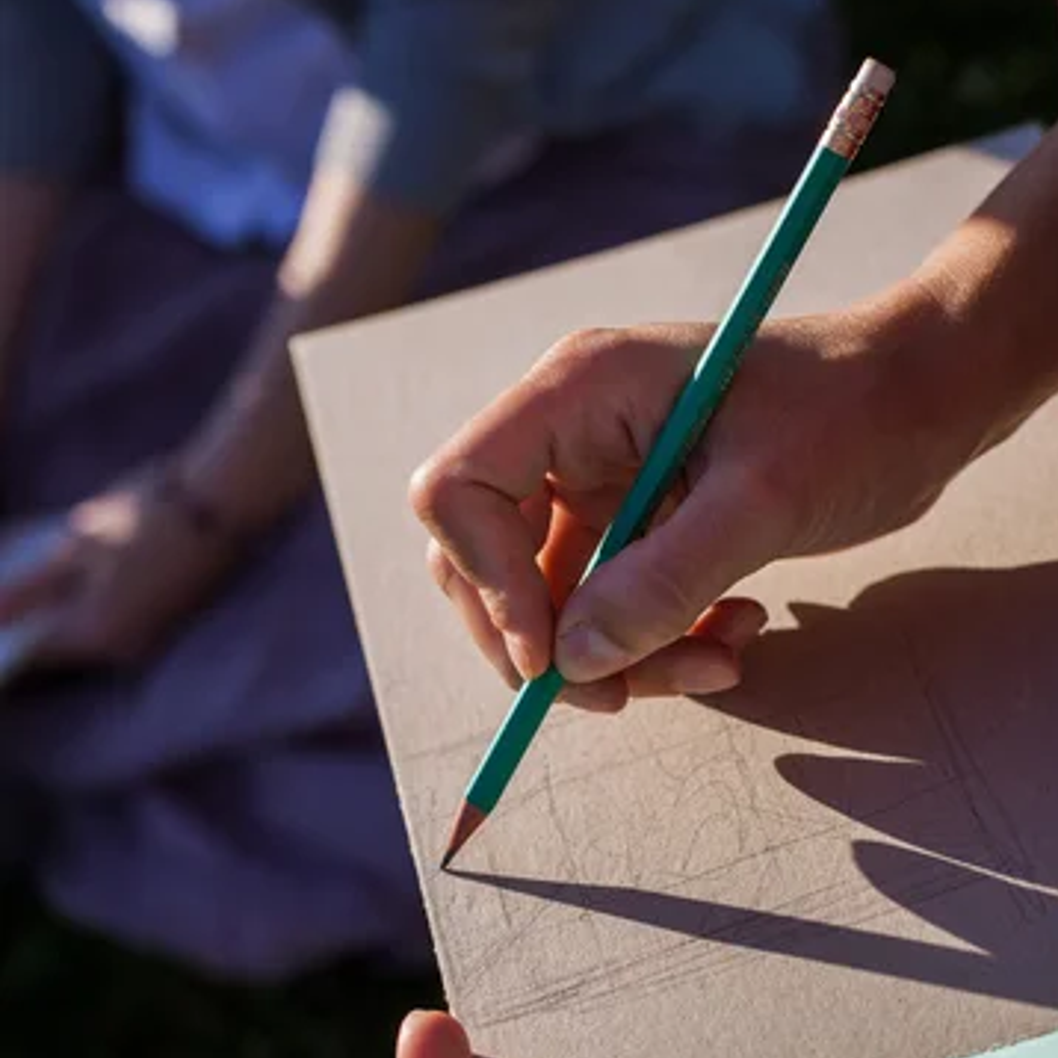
Q1. Measure the width of the green pencil located at (x=693, y=415) from the image. Give it in centimetres.
A1. about 0.7 cm

Q2. Need the green pencil located at (x=693, y=415)'s length. Give it in centimetres.
A2. about 17.5 cm

Q3. camera to the green pencil located at (x=693, y=415) distance pls
Give it in centimetres.
A3. about 49.1 cm

